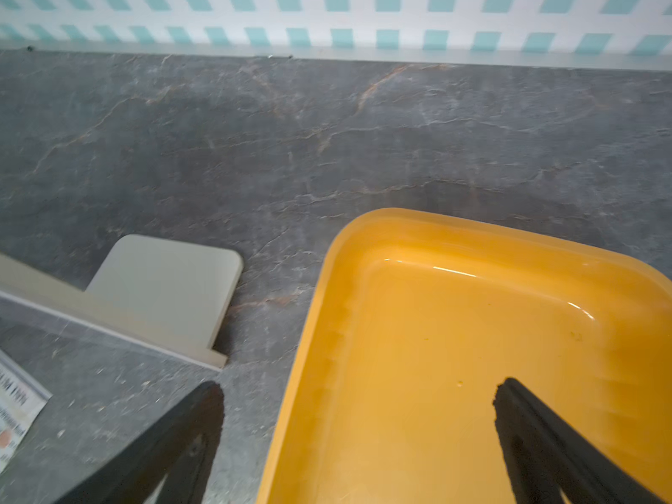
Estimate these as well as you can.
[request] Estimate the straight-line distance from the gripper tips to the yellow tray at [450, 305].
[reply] 19.1 centimeters
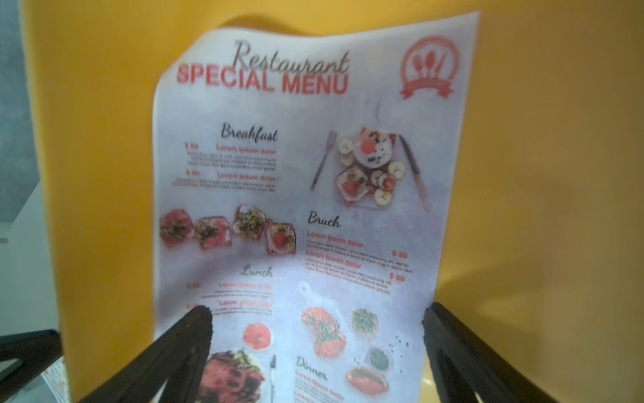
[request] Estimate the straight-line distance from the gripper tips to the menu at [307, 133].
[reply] 8.0 centimeters
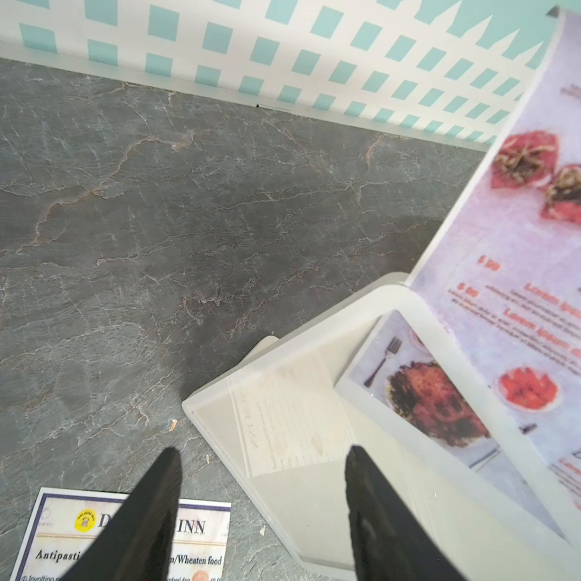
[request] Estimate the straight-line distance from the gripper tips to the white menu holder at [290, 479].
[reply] 14.1 centimeters
